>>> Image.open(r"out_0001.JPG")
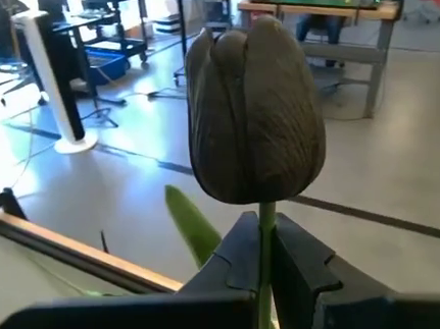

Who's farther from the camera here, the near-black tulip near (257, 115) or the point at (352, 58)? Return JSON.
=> {"result": "point at (352, 58)"}
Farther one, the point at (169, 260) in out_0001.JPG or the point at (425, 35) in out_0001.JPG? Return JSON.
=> {"result": "point at (425, 35) in out_0001.JPG"}
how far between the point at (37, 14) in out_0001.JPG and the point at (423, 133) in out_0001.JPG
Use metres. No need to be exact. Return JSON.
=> {"result_m": 2.9}
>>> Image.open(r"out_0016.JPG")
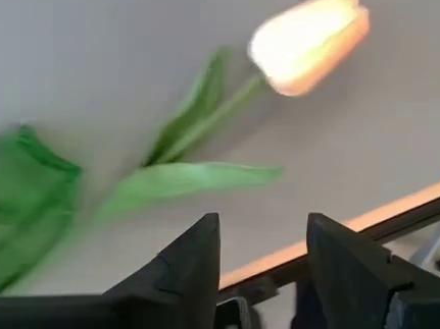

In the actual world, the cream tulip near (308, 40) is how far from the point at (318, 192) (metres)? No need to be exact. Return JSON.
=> {"result_m": 0.1}
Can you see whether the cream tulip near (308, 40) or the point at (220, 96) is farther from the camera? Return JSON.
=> {"result": "point at (220, 96)"}
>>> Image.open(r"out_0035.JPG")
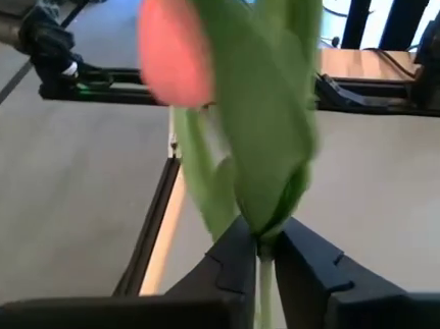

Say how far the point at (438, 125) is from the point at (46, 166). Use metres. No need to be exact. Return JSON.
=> {"result_m": 1.6}
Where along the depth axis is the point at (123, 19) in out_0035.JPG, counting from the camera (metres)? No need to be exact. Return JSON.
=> {"result_m": 2.4}
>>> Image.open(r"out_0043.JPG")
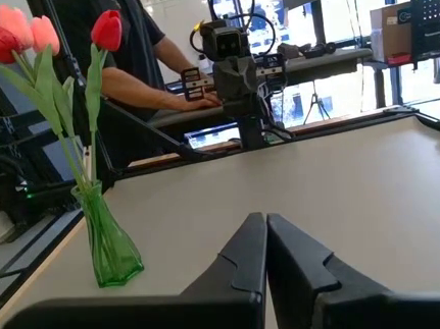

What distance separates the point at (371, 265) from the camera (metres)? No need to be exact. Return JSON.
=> {"result_m": 0.3}
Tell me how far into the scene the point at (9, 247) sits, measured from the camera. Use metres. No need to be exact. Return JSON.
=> {"result_m": 2.7}
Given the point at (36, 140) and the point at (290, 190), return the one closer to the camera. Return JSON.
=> {"result": "point at (290, 190)"}
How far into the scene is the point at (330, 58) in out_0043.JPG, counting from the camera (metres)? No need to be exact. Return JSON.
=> {"result_m": 1.1}
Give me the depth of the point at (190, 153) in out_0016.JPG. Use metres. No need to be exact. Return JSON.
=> {"result_m": 0.2}
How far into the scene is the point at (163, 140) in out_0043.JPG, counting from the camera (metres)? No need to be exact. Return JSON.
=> {"result_m": 0.8}
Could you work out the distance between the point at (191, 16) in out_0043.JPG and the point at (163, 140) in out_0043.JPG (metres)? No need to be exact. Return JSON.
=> {"result_m": 2.7}
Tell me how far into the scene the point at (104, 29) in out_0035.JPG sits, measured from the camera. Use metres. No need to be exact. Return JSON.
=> {"result_m": 2.4}
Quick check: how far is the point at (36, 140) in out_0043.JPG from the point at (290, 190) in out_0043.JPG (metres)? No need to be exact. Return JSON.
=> {"result_m": 0.7}
